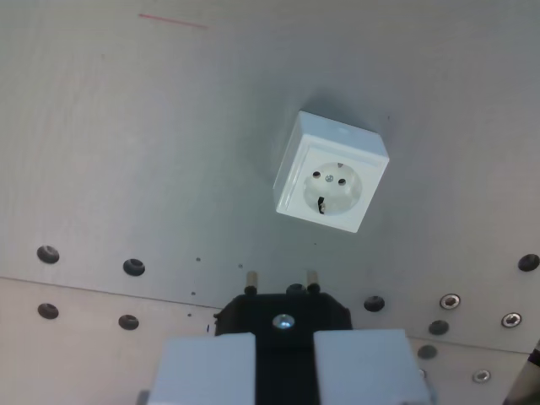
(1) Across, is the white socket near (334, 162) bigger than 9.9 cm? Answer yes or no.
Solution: No.
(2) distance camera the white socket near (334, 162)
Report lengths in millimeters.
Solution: Approx. 333 mm.
